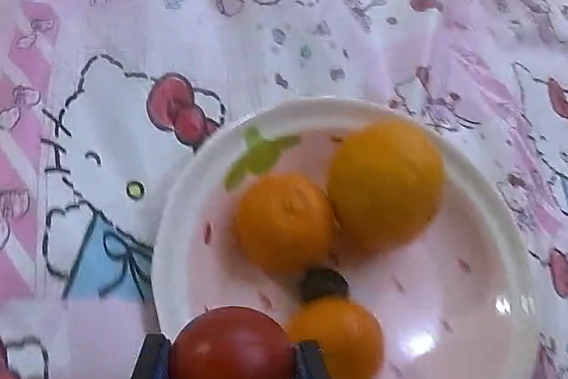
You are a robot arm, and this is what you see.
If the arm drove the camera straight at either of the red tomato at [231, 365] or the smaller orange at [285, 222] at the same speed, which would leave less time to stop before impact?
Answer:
the red tomato
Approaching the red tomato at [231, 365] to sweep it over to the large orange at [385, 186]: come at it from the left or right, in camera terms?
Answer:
left
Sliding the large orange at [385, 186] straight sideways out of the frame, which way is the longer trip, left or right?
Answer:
left
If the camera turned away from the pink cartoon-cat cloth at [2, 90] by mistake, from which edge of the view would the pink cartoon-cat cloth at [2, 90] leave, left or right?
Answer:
left
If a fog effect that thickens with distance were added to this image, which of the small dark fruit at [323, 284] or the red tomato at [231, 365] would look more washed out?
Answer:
the small dark fruit
